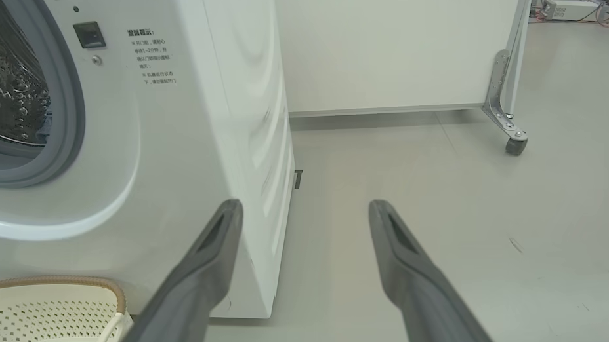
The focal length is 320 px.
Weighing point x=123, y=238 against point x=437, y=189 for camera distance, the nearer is point x=123, y=238.
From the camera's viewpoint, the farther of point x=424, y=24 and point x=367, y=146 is point x=367, y=146.
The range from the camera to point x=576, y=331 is 20 inches.
